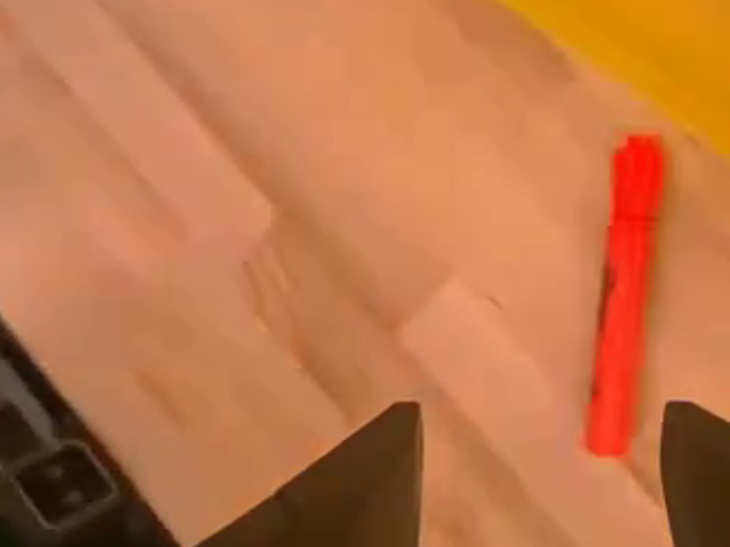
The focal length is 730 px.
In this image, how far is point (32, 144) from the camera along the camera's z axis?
1.397ft

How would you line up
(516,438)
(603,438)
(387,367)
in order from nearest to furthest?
1. (603,438)
2. (516,438)
3. (387,367)

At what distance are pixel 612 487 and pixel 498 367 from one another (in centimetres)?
7.0

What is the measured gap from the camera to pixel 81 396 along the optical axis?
0.445 m

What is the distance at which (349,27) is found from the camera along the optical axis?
31.4cm

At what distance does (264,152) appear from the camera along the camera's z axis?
348 mm

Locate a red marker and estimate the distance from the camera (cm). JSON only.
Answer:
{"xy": [619, 295], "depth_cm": 25.7}

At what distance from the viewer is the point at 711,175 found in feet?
0.813

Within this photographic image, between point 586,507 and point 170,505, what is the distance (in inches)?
9.57

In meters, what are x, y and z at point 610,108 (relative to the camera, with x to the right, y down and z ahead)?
(0.092, -0.062, 0.263)

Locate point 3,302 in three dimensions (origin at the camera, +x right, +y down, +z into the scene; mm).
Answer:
(-211, 18, 465)

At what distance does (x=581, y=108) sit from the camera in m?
0.268

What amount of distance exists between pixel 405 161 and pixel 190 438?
0.200 m

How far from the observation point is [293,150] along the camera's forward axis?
0.339m

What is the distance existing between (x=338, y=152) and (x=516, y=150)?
8.3 centimetres

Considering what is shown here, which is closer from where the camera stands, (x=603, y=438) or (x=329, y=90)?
(x=603, y=438)

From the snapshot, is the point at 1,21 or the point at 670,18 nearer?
the point at 670,18

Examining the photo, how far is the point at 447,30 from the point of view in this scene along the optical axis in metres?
0.291
